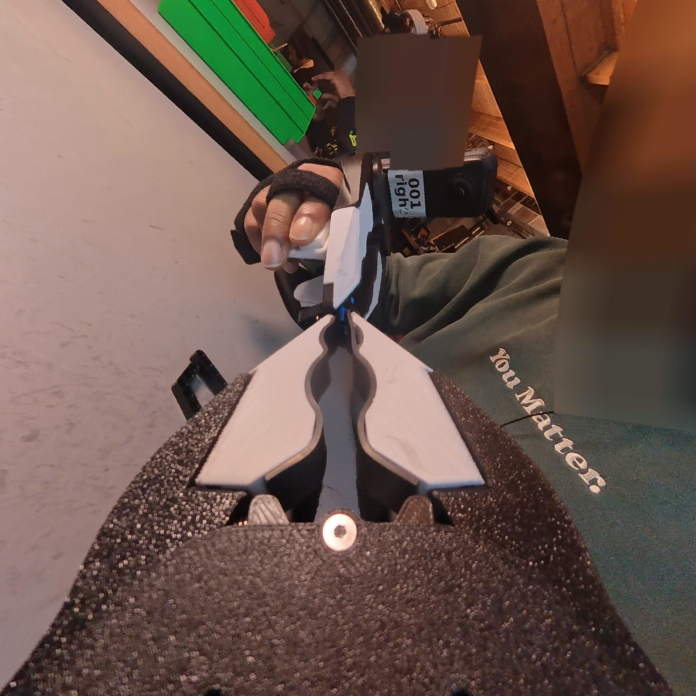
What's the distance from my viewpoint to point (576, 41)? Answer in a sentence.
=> It's roughly 118.0 inches from the lens.
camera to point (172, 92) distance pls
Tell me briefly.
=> About 18.7 inches.
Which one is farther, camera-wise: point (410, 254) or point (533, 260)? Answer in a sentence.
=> It's point (410, 254).
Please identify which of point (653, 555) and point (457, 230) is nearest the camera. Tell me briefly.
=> Should be point (653, 555).
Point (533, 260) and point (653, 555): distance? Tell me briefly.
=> Somewhere around 11.7 inches.
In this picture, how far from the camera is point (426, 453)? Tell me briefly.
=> Roughly 2.8 inches from the viewpoint.
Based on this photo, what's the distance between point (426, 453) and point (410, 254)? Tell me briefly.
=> ~154.8 inches
